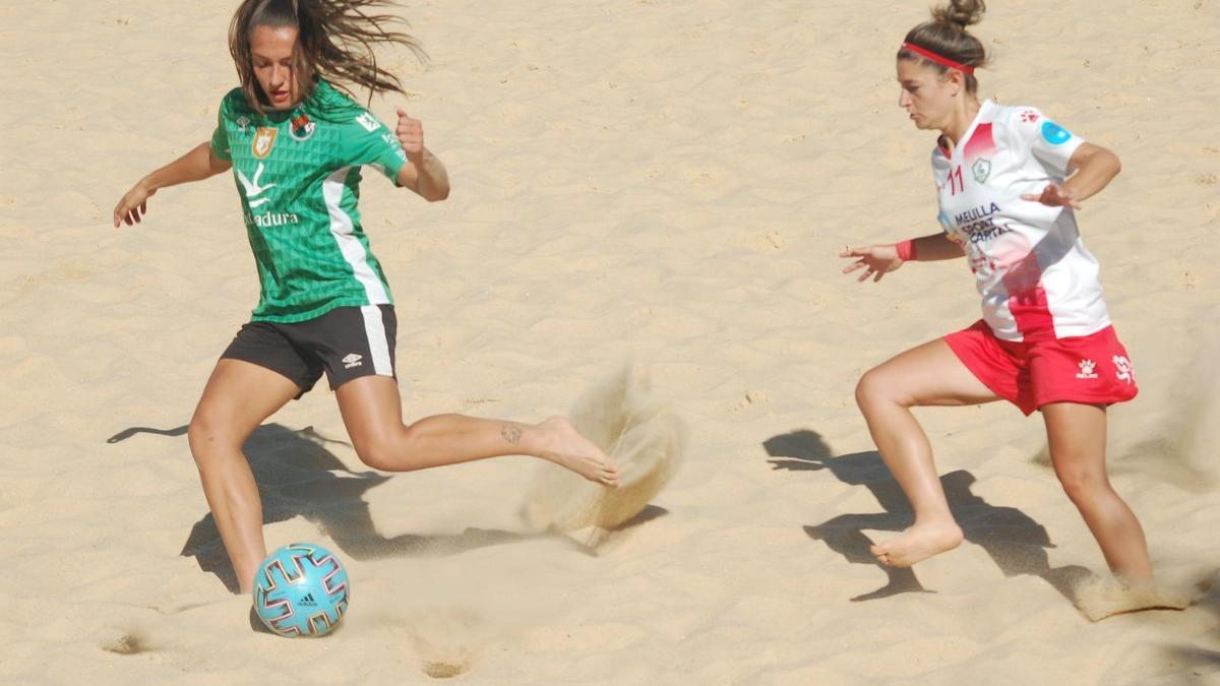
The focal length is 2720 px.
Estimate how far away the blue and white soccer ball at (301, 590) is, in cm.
767.2
